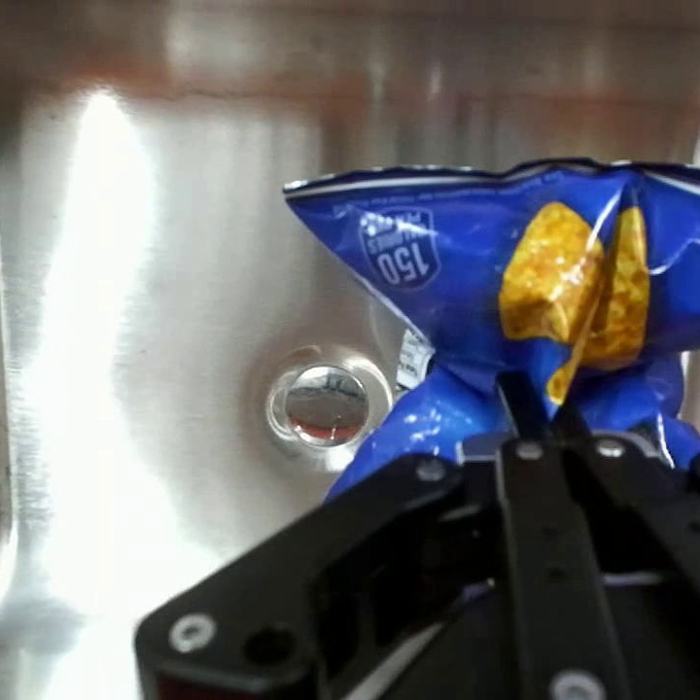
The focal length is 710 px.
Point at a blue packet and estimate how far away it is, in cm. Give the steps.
Pixel: (569, 268)
Endpoints: (581, 161), (591, 374)
Apparent span = √((591 − 581)² + (374 − 161)²) = 213 px
True span ≈ 4.5 cm
Distance from the camera = focal length × true span / apparent span = 710 × 4.5 / 213 = 15.0 cm
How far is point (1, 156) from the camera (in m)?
0.328
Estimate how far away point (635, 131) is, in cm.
32.2
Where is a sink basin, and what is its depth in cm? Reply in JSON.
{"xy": [80, 341], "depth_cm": 34.7}
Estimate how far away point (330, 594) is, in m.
0.097
